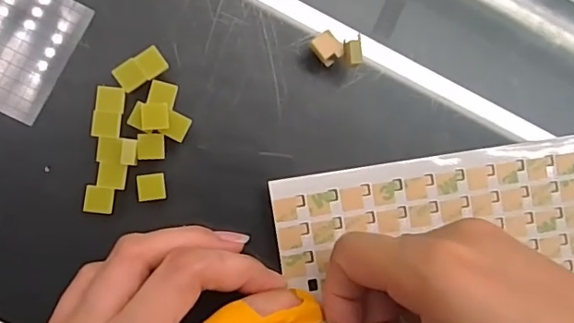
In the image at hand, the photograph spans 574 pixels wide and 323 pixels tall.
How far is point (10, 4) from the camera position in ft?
7.070

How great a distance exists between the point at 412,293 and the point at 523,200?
102mm

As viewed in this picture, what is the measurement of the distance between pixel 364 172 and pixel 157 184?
88 millimetres

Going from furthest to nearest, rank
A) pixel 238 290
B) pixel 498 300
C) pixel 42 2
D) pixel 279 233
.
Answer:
pixel 42 2
pixel 279 233
pixel 238 290
pixel 498 300

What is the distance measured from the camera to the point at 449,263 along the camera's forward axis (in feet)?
0.539

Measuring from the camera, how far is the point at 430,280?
6.38 inches

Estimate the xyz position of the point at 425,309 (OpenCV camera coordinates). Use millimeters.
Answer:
(42, 45, 163)

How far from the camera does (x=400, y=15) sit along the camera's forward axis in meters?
1.028

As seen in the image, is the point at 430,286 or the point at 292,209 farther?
the point at 292,209

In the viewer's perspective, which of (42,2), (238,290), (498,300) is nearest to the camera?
(498,300)

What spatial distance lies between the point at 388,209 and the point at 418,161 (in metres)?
0.025

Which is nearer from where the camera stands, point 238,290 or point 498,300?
point 498,300

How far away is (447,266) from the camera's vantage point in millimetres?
163

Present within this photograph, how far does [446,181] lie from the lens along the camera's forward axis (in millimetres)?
233

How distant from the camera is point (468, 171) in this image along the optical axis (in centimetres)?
23.6

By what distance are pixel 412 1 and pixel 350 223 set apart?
88.4 centimetres

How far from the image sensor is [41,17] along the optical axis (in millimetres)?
2217

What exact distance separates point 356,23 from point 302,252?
0.903m

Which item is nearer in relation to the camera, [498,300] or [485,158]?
[498,300]

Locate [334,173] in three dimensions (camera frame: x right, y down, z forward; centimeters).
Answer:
(2.1, 0.5, 22.6)

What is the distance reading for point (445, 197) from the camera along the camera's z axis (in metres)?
0.233

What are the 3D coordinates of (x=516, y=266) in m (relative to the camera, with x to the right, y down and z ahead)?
(0.072, 0.033, 0.167)

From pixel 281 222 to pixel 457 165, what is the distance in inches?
3.26
